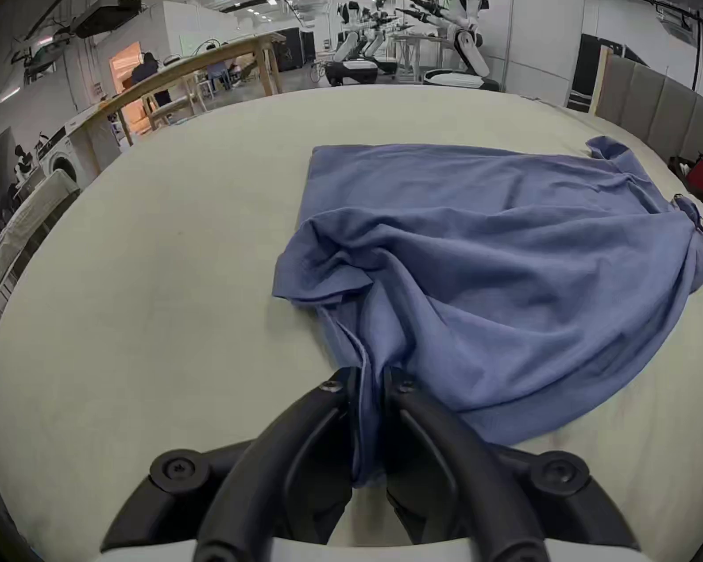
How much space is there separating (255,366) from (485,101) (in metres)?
0.751

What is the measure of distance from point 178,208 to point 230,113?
1.690 ft

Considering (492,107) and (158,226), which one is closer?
(158,226)

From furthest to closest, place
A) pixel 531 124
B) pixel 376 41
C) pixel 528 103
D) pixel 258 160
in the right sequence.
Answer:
1. pixel 376 41
2. pixel 528 103
3. pixel 531 124
4. pixel 258 160

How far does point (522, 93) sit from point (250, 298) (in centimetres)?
341.5

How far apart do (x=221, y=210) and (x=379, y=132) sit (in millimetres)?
236

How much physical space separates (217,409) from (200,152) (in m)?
0.437

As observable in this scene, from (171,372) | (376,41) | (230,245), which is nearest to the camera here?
(171,372)

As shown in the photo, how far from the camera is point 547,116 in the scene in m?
0.436

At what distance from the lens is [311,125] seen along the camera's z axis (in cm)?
36.2

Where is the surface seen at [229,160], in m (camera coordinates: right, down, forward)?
(-0.175, -0.165, 0.303)

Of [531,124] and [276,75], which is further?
[276,75]

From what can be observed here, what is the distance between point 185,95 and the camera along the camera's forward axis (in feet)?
5.635

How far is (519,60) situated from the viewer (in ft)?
5.366

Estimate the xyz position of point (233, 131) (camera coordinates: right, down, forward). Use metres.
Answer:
(-0.246, -0.294, 0.412)

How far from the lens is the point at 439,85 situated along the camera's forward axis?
5.460 ft

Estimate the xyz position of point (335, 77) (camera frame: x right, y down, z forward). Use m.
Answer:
(-0.267, -2.626, 2.556)

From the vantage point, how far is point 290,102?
20.81 inches

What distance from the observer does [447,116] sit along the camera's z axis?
1.197 ft

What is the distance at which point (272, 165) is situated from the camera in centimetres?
27.0

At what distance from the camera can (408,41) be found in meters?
2.411

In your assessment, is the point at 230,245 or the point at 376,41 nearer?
the point at 230,245
